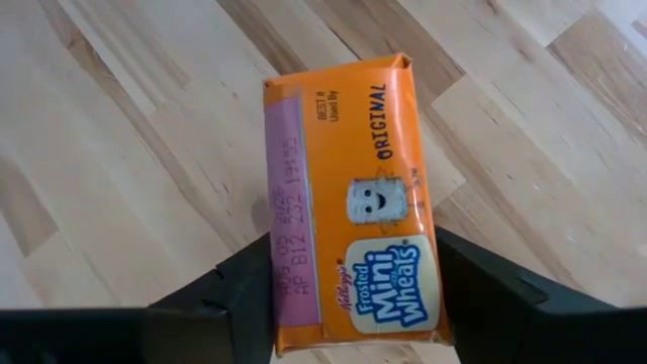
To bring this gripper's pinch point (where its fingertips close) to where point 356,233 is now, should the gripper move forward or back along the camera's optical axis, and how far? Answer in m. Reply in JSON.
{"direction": "back", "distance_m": 0.031}

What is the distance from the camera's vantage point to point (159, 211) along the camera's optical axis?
21.6 cm

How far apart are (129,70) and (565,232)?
0.299 meters

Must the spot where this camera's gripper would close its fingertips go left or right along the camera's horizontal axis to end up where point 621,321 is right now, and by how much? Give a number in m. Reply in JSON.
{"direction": "right", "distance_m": 0.026}

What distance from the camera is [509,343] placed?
0.063 metres

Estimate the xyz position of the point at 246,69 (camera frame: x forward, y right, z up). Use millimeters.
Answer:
(218, -56, 75)

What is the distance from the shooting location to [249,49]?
219 millimetres

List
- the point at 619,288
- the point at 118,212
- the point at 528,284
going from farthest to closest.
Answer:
the point at 118,212 → the point at 619,288 → the point at 528,284

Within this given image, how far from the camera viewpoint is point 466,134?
19.9cm

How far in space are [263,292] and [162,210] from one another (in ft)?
0.551

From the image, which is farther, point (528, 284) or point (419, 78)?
point (419, 78)

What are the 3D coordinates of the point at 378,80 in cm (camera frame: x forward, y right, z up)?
(7.9, 1.2, 2.5)

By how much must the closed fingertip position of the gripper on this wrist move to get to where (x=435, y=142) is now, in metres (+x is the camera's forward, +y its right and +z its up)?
(0.091, 0.053, 0.043)

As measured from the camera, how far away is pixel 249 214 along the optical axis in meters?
0.209

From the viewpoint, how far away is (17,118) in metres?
0.234

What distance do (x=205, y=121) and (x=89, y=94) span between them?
0.297 feet

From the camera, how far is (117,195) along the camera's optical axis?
8.68 inches

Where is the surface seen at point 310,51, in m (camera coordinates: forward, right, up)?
(0.214, -0.013, 0.086)

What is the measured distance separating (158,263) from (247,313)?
17.5cm

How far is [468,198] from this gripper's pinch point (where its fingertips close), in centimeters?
11.3

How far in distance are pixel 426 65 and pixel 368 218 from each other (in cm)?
16.0

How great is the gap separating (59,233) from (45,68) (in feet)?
0.392

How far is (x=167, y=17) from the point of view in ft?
0.747

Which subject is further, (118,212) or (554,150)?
(118,212)

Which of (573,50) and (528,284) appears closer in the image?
(528,284)

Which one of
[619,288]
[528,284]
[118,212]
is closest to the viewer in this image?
[528,284]

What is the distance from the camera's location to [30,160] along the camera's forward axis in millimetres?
230
